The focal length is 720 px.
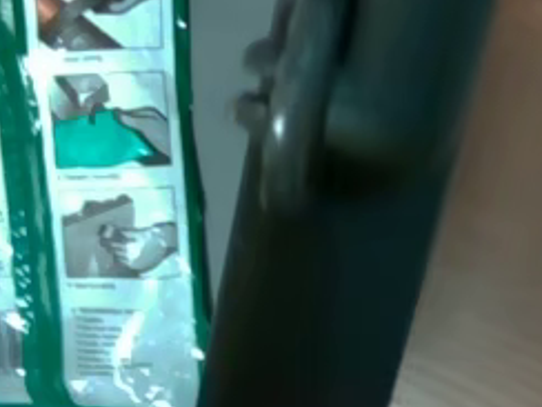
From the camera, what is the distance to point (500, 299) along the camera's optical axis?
33.1 centimetres

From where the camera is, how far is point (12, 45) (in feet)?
0.988

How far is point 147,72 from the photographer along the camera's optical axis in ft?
0.984

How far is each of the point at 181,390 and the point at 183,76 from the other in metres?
0.135

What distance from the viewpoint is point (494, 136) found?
320 millimetres

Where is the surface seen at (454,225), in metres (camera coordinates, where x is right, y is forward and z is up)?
(0.084, 0.328, -0.010)

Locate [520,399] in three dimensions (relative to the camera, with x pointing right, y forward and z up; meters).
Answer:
(0.119, 0.337, -0.093)

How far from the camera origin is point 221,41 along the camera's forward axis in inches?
12.17

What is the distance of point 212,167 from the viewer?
1.022 ft

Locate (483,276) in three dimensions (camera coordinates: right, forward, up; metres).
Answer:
(0.098, 0.330, -0.034)

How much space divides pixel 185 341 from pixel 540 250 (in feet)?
0.540

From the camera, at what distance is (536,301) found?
0.329 metres

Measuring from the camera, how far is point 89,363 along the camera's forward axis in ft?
1.045

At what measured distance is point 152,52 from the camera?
0.980ft

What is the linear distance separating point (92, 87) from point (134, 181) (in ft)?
0.138

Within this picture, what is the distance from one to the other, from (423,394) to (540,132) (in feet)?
0.439

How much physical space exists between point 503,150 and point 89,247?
0.610ft
